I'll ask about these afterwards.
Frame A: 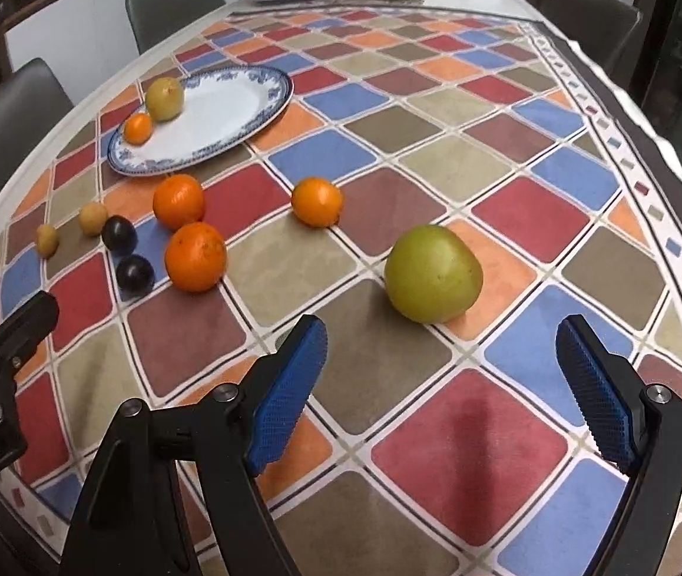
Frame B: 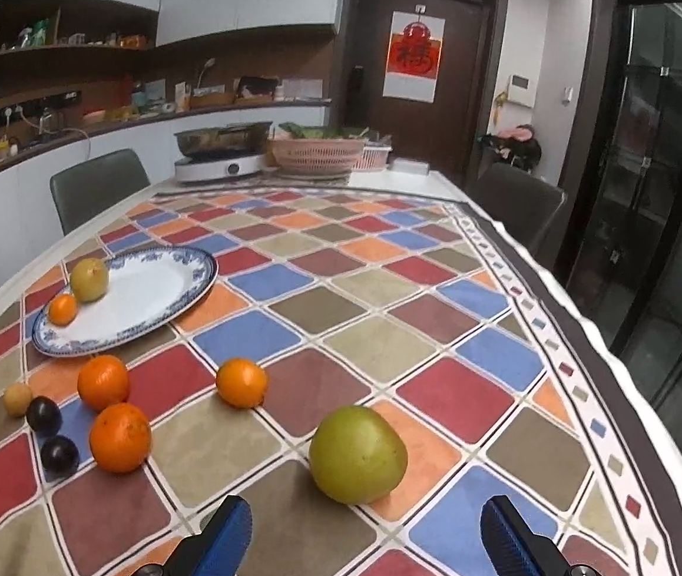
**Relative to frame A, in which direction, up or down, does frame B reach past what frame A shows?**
up

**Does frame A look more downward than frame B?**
yes

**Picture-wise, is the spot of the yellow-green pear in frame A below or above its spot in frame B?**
above

